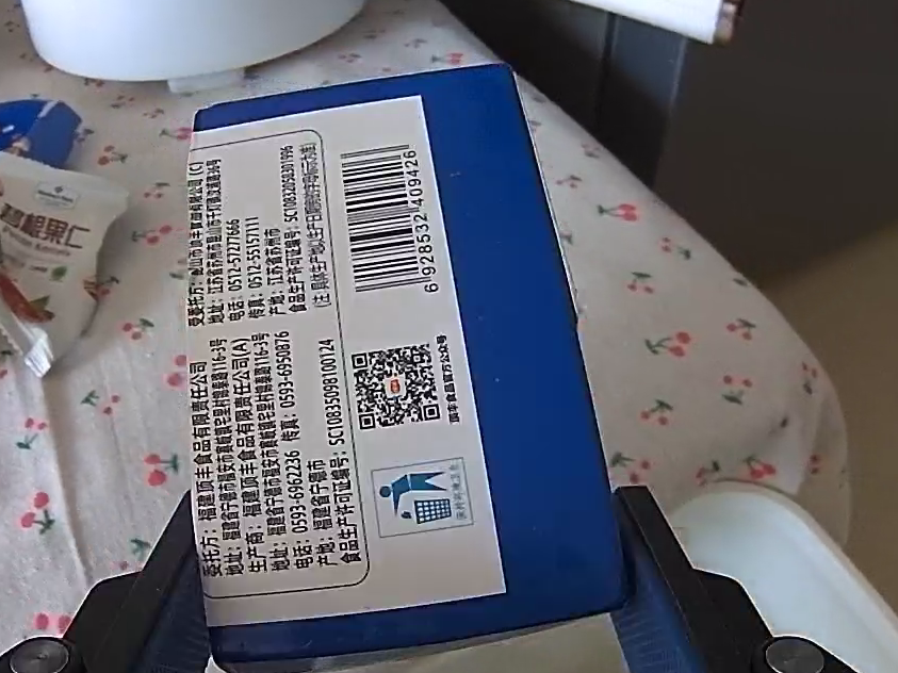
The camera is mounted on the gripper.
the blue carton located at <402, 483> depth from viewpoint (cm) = 9
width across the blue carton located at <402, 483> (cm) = 5
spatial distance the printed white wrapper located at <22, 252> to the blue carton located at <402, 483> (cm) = 25
